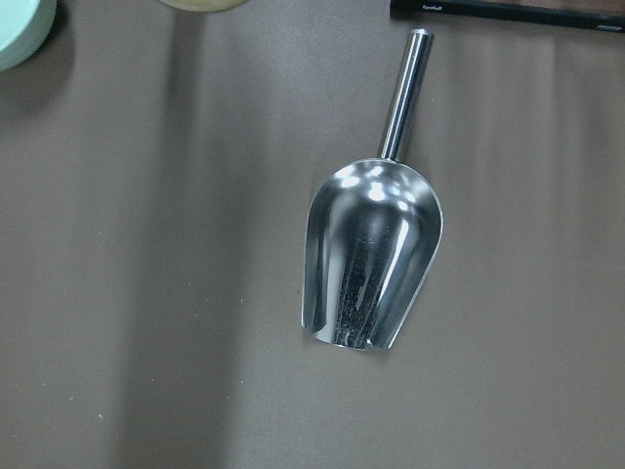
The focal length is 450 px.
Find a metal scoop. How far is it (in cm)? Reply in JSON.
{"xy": [374, 232], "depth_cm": 33.9}
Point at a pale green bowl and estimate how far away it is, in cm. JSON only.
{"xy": [26, 20], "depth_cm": 31.3}
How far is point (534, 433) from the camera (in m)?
0.358
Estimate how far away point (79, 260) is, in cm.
35.8
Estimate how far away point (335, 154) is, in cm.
36.6
